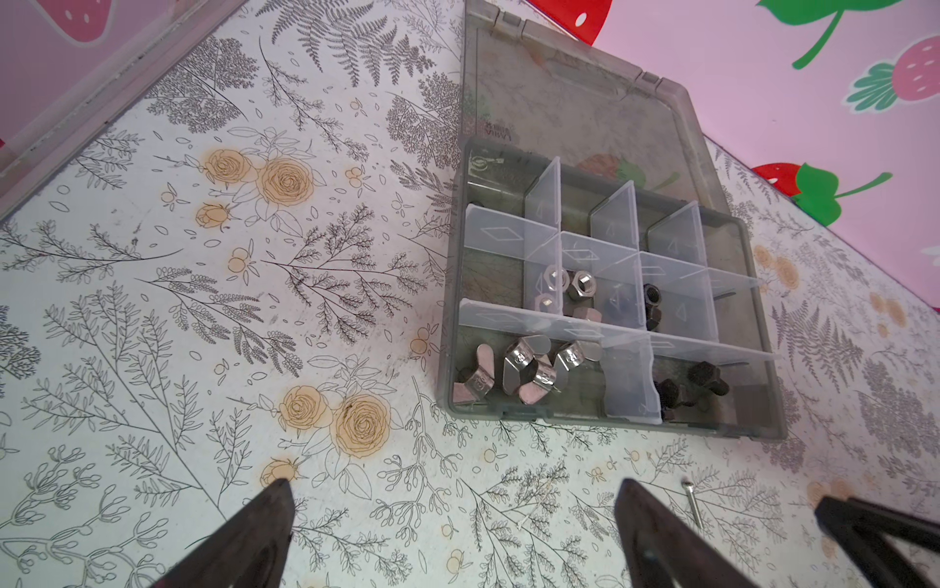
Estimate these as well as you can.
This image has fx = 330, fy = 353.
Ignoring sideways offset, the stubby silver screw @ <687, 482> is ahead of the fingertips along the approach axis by 12.8 cm.
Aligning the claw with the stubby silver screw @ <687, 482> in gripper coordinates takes 19.9 cm to the right and 17.1 cm down.
